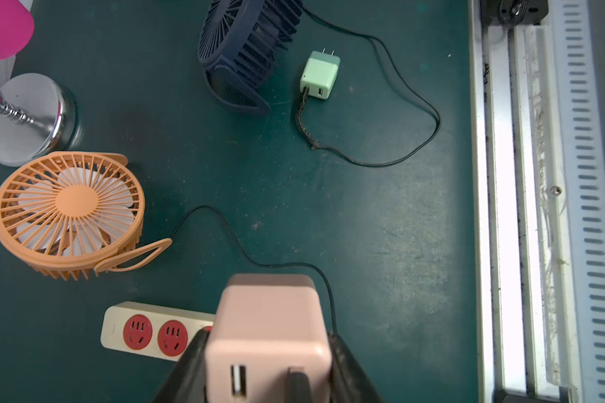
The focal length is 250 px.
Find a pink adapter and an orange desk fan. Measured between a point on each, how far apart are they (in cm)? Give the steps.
Pink adapter: at (269, 333), depth ≈ 7.5 cm
Orange desk fan: at (68, 203), depth ≈ 25.5 cm
Offset across the image ≈ 21.2 cm
Depth offset = 25.5 - 7.5 = 18.0 cm
Straight-line distance = √(offset across the image² + depth offset²) = √(21.2² + 18.0²) = 27.8 cm
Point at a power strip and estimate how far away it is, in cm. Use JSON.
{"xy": [142, 329], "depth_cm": 29.0}
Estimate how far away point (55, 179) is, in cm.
27.5
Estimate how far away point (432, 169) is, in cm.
30.2
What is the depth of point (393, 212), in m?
0.300
